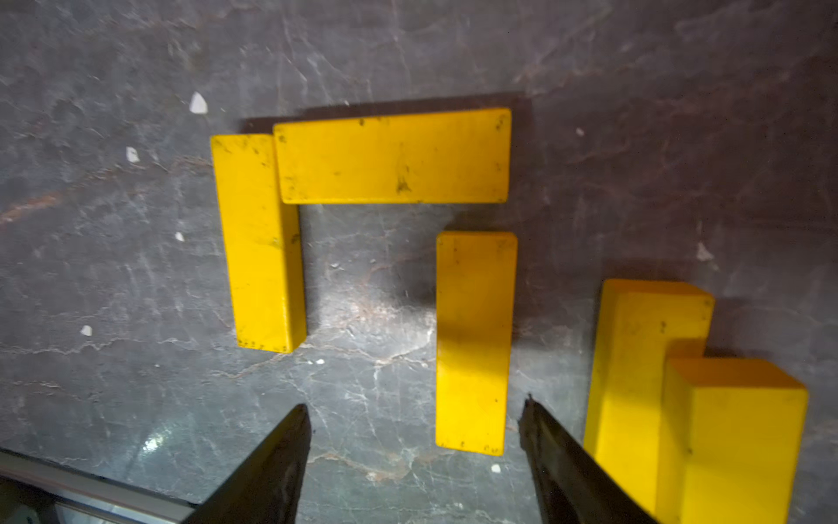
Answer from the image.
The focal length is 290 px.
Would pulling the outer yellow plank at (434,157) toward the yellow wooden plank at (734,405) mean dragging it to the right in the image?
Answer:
Yes
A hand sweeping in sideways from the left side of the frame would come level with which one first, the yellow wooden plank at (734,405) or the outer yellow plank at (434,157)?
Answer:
The outer yellow plank
